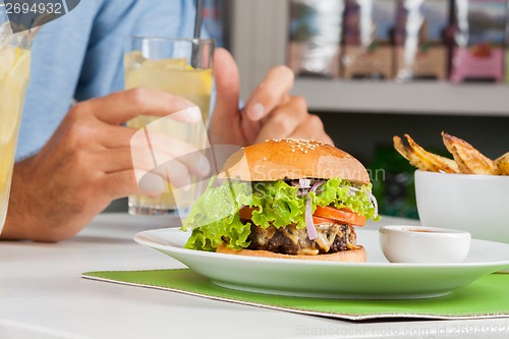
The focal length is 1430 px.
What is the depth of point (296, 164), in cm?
95.6
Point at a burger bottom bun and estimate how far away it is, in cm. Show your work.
Location: (327, 258)
Opposite edges: (216, 251), (365, 257)
Apparent size = sqrt((365 - 216)^2 + (257 - 251)^2) = 149 px
Actual size ≈ 10.0 cm
Depth = focal length * actual size / apparent size = 1430 * 10.0 / 149 = 96.0 cm
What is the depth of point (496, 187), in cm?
105.3
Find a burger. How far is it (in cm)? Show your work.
Location: (284, 203)
Opposite edges: (188, 215), (372, 194)
Apparent size = sqrt((372 - 188)^2 + (215 - 194)^2) = 185 px
Actual size ≈ 12.3 cm
Depth = focal length * actual size / apparent size = 1430 * 12.3 / 185 = 95.1 cm
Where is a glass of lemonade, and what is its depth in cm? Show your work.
Location: (173, 79)
Opposite edges: (161, 214), (173, 39)
Apparent size = sqrt((173 - 161)^2 + (214 - 39)^2) = 175 px
Actual size ≈ 15.6 cm
Depth = focal length * actual size / apparent size = 1430 * 15.6 / 175 = 127.5 cm
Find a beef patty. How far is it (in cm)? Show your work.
Location: (301, 239)
Opposite edges: (248, 239), (355, 238)
Apparent size = sqrt((355 - 248)^2 + (239 - 238)^2) = 107 px
Actual size ≈ 7.1 cm
Depth = focal length * actual size / apparent size = 1430 * 7.1 / 107 = 94.9 cm
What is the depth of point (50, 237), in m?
1.177
